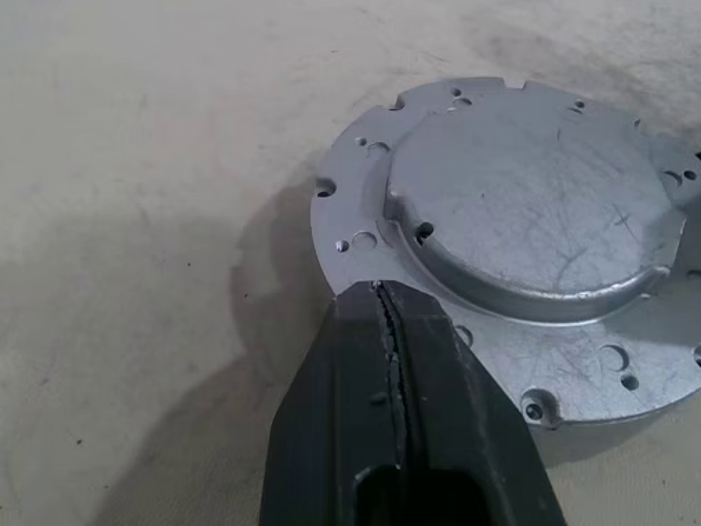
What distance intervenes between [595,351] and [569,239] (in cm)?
2.2

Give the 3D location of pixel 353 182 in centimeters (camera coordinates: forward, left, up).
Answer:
(12.6, -0.1, 1.9)

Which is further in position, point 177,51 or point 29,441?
point 177,51

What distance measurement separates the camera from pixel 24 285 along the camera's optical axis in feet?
0.423

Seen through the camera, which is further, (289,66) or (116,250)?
(289,66)

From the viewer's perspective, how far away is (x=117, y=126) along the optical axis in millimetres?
163

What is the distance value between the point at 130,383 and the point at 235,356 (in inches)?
0.92

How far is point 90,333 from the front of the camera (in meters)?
0.124

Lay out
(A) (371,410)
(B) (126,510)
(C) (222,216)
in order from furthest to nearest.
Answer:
(C) (222,216) > (B) (126,510) > (A) (371,410)

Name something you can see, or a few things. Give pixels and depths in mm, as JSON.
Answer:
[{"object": "lid", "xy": [531, 213], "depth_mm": 112}]

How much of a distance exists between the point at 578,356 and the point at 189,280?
90 millimetres

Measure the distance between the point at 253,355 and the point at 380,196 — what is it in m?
0.046

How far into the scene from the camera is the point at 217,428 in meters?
0.114

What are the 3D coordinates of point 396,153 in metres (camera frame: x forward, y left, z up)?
(0.123, -0.010, 0.025)

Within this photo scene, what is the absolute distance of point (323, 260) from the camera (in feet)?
0.376

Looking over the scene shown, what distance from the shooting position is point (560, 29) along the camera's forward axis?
0.760 feet

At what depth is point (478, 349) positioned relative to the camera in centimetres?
10.2

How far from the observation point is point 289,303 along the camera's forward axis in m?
0.134
